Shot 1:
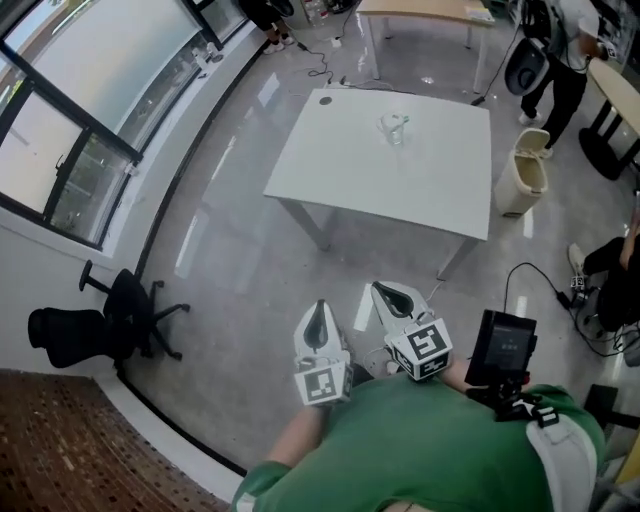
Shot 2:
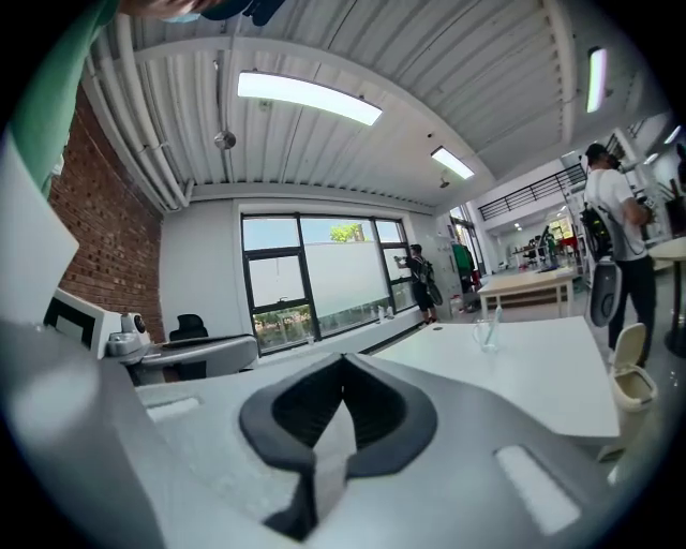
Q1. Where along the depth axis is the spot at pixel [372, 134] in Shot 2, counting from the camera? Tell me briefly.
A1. 1.60 m from the camera.

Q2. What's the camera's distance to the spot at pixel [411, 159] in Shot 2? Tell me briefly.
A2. Roughly 2.12 m from the viewpoint.

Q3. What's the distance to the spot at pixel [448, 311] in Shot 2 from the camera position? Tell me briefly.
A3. 3.02 m, roughly.

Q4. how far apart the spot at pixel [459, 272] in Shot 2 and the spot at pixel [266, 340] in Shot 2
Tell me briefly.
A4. Straight line: 4.55 m.

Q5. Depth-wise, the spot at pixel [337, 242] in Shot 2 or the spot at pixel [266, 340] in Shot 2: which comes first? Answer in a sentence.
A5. The spot at pixel [266, 340] in Shot 2 is the nearer one.

